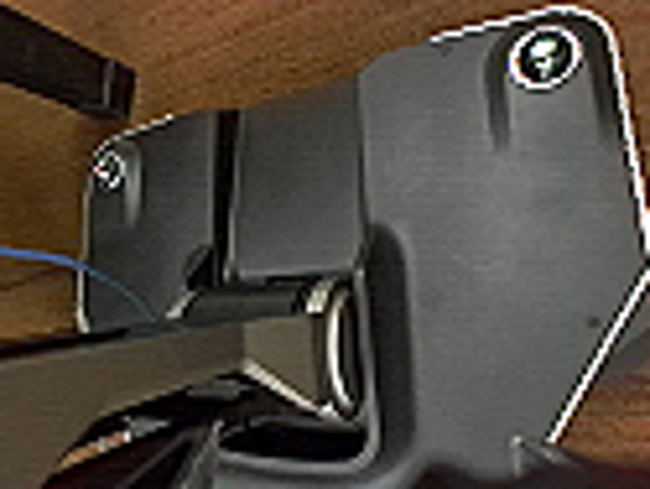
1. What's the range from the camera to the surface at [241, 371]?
30.9 cm.
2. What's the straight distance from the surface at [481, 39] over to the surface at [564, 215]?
18.4 cm.
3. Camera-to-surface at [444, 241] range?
43.1 cm.
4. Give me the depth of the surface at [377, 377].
42.3 cm.
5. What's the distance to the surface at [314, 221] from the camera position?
52.8 cm.
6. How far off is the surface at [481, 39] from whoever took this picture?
44.5 cm.
